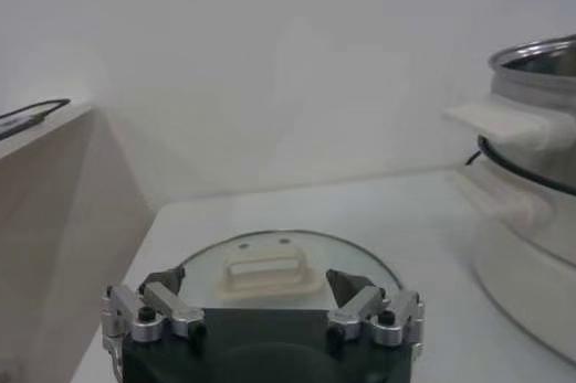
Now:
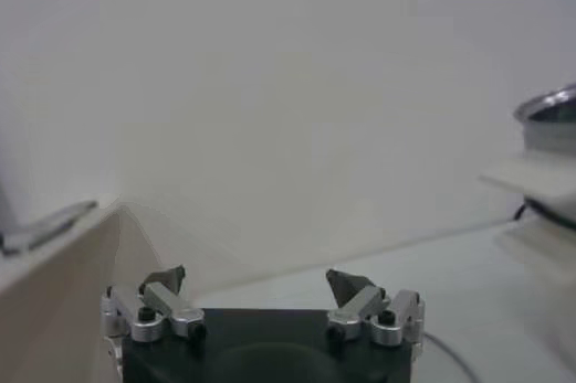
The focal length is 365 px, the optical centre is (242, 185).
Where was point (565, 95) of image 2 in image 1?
[537, 49]
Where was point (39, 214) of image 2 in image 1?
[4, 105]
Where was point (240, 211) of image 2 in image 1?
[214, 126]
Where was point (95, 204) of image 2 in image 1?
[67, 102]
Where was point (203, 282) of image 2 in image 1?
[171, 191]
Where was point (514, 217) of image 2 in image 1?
[466, 163]
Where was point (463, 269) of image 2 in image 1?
[412, 203]
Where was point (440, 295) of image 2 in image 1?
[387, 222]
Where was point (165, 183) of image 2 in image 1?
[140, 89]
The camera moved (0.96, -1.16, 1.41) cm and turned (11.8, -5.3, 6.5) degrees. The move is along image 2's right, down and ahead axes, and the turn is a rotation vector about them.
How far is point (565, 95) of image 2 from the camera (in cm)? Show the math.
Same point in image 1: (537, 49)
Lens distortion: small
Without the rotation = (537, 49) rotated by (-11.8, 5.3, -6.5) degrees = (561, 88)
Parallax in y = 88 − 95 = -7 px, too small to triangulate
Estimated depth ≈ 32.2 cm
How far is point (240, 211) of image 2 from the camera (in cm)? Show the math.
Same point in image 1: (214, 126)
Lens distortion: small
Without the rotation = (214, 126) rotated by (-11.8, 5.3, -6.5) degrees = (246, 203)
Parallax in y = 203 − 211 = -8 px, too small to triangulate
Estimated depth ≈ 59.5 cm
